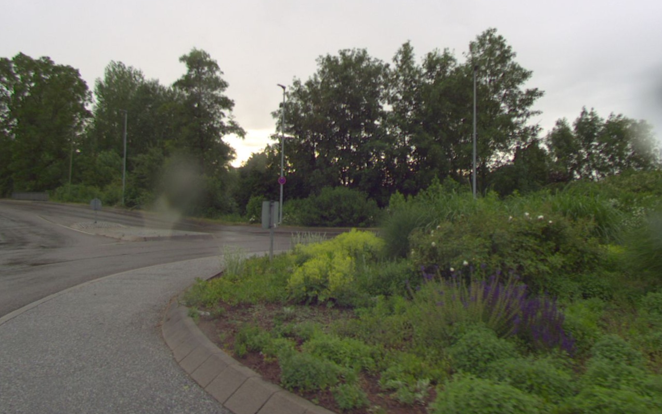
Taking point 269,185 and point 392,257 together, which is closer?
point 392,257

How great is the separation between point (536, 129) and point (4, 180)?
236ft

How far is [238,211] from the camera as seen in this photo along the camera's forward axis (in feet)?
135

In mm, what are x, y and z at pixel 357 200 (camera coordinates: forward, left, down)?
(28491, -1430, -375)

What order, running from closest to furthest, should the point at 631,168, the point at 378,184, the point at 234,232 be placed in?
the point at 234,232
the point at 378,184
the point at 631,168

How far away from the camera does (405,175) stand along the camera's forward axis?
30580 mm

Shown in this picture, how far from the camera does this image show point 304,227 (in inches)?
1154

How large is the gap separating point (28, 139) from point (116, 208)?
29.1m

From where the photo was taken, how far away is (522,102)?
32.2 meters

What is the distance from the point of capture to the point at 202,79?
123 ft

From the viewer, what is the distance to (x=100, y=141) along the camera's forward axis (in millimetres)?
72225

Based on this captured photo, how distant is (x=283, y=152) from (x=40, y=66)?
159ft

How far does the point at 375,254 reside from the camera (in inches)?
395

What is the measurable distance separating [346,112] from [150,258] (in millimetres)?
25349

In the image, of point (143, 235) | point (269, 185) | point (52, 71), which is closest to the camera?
point (143, 235)

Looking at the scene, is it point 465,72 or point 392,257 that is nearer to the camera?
point 392,257

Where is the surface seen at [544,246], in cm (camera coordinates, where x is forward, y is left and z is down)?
(632, -257, 46)

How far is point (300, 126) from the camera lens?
3400 cm

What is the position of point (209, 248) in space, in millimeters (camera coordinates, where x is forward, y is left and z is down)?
(17903, 4184, 1387)

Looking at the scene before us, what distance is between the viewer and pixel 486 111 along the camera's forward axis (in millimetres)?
32008

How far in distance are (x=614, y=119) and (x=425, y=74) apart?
1994 cm

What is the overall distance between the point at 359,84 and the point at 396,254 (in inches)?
1000

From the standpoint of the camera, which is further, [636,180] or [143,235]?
[636,180]
